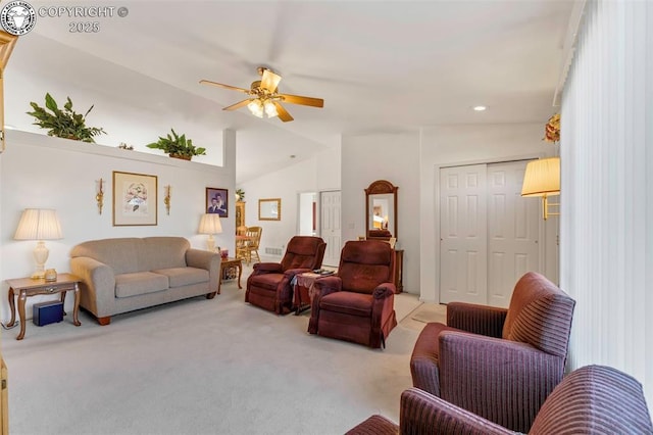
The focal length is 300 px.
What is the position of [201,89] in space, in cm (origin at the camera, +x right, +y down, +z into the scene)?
(-167, -171, 396)

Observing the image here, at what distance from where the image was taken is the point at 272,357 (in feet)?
8.57

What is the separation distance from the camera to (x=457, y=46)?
226 centimetres

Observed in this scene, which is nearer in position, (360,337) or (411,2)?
(411,2)

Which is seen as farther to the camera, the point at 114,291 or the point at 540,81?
the point at 114,291

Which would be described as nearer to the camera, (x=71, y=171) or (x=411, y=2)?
(x=411, y=2)

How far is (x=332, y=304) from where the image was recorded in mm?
3006

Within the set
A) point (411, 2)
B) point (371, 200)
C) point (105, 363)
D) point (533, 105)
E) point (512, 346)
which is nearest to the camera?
point (512, 346)

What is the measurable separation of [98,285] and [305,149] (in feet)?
16.3

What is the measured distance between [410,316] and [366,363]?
58.8 inches

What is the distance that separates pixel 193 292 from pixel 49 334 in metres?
1.50

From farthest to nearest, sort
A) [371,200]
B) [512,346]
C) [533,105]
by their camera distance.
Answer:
1. [371,200]
2. [533,105]
3. [512,346]

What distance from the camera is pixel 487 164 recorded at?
4059 mm

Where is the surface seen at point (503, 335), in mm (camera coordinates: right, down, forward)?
(1147, 763, 1914)

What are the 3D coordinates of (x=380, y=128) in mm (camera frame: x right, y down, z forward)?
(884, -1474, 4879)

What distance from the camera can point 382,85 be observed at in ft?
10.3

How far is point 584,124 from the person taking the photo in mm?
1668

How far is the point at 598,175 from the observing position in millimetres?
1433

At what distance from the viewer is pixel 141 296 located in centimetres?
361

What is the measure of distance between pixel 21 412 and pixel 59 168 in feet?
9.45

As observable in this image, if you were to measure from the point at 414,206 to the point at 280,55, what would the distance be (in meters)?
3.26

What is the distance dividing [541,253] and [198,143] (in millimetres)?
6290

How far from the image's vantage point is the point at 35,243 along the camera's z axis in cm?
347
